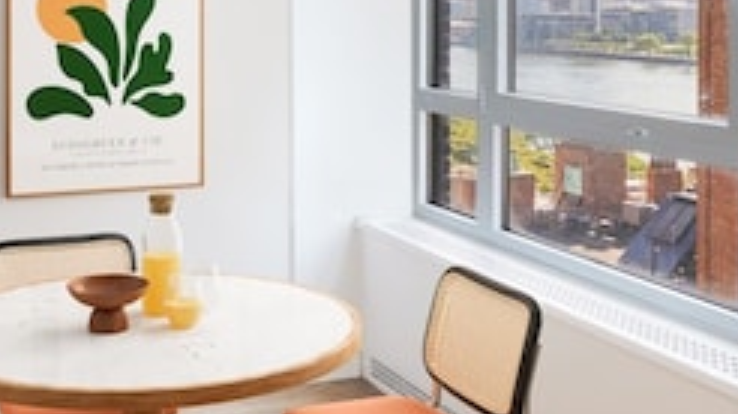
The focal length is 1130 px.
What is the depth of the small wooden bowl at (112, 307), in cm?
260.1
